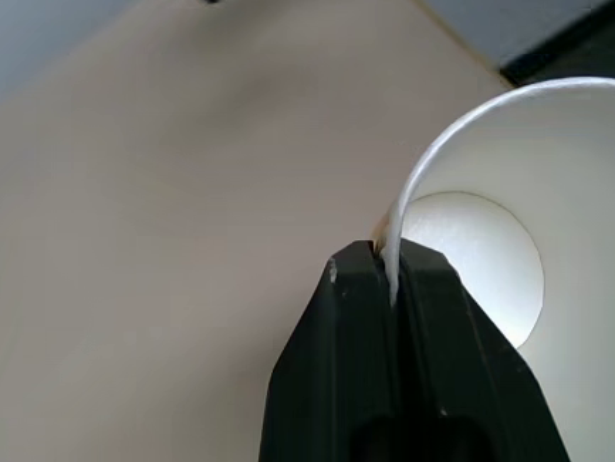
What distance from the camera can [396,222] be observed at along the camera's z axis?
86 millimetres

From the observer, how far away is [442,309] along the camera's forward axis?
6.9cm

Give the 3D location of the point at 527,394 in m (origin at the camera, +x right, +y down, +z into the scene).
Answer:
(0.025, 0.018, 0.062)

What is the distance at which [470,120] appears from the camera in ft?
0.274

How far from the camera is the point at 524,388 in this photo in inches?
2.46

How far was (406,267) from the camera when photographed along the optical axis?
77 millimetres

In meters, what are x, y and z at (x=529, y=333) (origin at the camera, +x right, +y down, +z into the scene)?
(0.058, 0.027, 0.147)

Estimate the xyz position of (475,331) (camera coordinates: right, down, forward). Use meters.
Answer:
(0.020, 0.012, 0.067)

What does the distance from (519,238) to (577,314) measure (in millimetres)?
24

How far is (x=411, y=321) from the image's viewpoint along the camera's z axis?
6.8 centimetres

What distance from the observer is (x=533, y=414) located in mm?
61

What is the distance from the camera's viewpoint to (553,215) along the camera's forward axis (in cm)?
13.6

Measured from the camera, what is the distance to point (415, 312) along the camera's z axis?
0.070 metres
